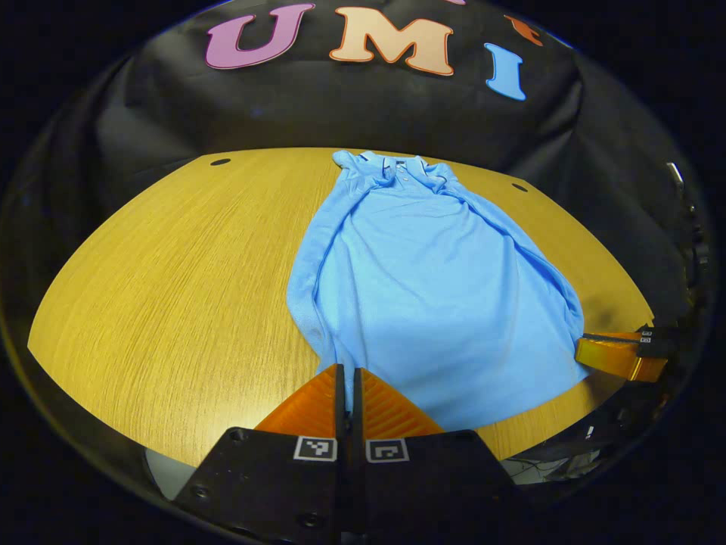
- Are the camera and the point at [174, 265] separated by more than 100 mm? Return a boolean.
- True
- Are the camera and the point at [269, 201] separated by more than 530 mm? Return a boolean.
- False
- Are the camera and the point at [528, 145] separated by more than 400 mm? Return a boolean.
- True
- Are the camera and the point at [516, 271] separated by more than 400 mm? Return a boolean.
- False
